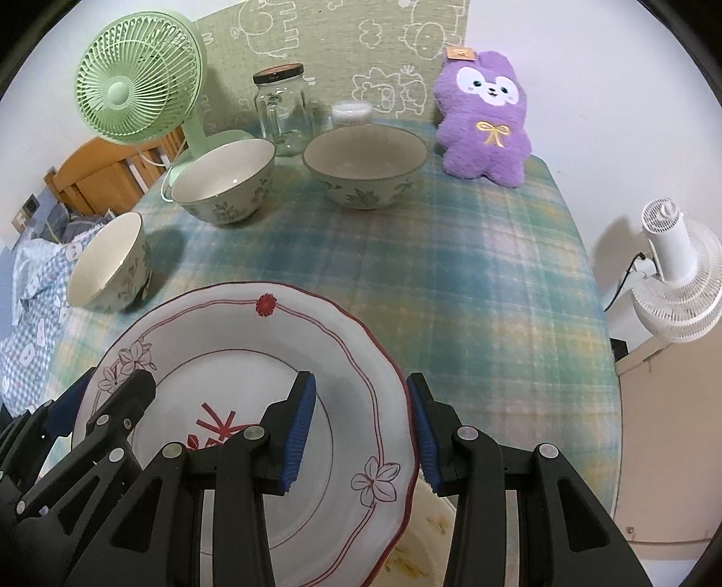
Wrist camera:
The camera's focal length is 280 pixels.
The 3D distance between the spot at pixel (236, 223) and the spot at pixel (155, 422) comes to 0.244 meters.
The distance of the spot at pixel (186, 157) from the spot at pixel (295, 409) is about 0.500 meters.
The depth gap between the spot at pixel (295, 409) and the farther spot at pixel (236, 223) is 0.206 meters.
The picture puts the spot at pixel (155, 422) at a depth of 0.119 meters.
The camera sees the spot at pixel (362, 119) at a depth of 0.303 meters.
Measured from the camera, the farther of the spot at pixel (298, 534) and the spot at pixel (186, 157) is the spot at pixel (186, 157).
